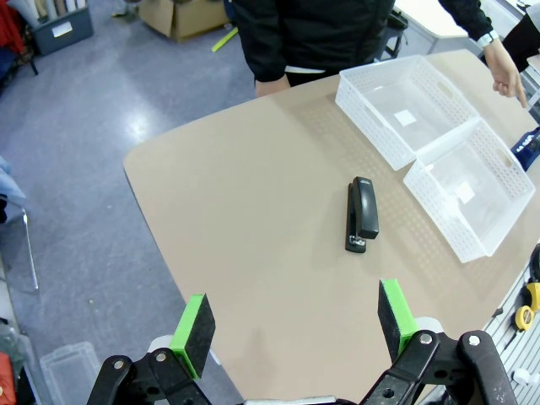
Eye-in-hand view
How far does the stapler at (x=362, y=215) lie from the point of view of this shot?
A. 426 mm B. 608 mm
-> A. 426 mm
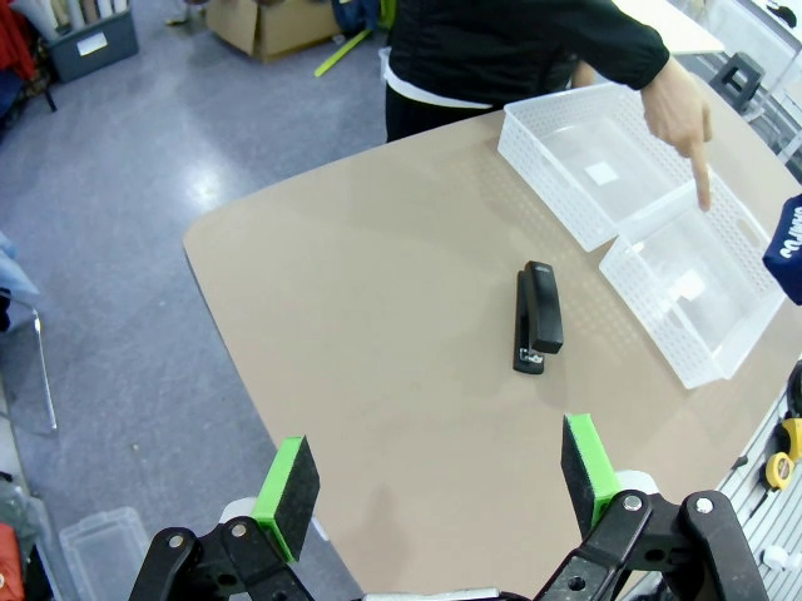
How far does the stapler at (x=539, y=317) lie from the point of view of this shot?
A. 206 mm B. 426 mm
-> B. 426 mm
